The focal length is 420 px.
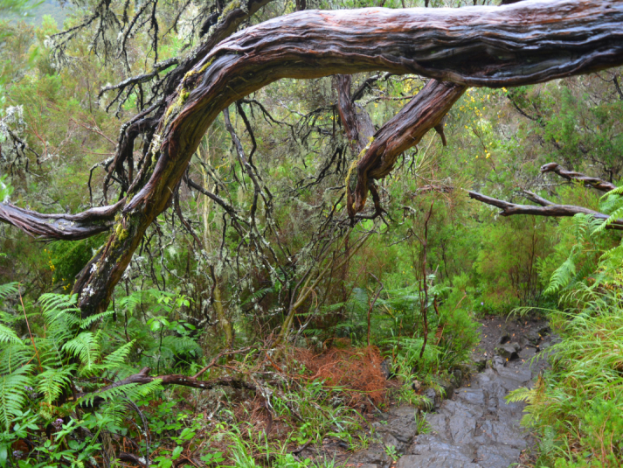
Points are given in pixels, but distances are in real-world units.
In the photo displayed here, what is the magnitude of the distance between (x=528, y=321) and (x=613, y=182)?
3374 millimetres

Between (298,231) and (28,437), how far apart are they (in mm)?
3947

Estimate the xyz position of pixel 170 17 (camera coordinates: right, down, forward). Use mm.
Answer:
(-2071, -3183, 6214)

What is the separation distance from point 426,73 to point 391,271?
5.46 m

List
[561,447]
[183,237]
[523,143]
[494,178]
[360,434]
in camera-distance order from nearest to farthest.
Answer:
[561,447]
[360,434]
[183,237]
[494,178]
[523,143]

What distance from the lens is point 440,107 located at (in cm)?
242

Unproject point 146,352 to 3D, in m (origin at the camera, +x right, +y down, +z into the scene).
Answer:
(-1.68, 1.20, 4.30)

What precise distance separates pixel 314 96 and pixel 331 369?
3.89 meters

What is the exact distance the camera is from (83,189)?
27.7 ft

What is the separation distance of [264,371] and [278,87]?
14.7ft

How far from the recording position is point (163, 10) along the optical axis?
19.1 ft

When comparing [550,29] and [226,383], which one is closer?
[550,29]

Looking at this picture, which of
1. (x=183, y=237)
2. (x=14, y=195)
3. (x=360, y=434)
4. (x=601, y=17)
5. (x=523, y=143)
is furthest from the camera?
(x=523, y=143)

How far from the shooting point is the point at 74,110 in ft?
31.3

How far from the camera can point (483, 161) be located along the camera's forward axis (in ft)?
40.8

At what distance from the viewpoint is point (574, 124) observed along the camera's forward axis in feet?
27.7

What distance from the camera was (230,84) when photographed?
2255mm

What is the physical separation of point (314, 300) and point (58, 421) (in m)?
3.29

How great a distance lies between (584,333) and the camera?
13.9 ft

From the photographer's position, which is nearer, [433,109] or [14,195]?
[433,109]

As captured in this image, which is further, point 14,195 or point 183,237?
point 14,195

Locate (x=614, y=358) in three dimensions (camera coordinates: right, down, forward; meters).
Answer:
(2.45, 1.00, 3.31)

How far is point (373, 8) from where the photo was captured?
5.99 feet
